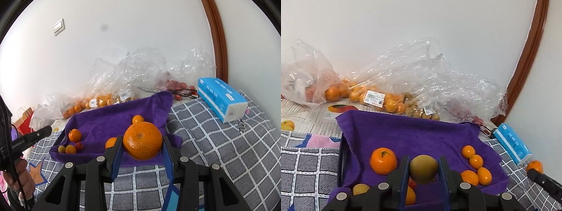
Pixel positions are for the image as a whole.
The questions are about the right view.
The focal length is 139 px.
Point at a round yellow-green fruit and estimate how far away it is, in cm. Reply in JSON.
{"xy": [424, 169], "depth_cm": 10.5}
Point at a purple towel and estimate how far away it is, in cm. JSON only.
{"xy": [417, 137], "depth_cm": 32.3}
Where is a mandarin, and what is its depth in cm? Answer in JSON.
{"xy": [383, 163], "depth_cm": 19.0}
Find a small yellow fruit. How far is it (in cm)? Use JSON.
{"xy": [360, 189], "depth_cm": 15.0}
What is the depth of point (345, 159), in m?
0.18
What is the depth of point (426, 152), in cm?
29.1
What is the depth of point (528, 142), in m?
0.55
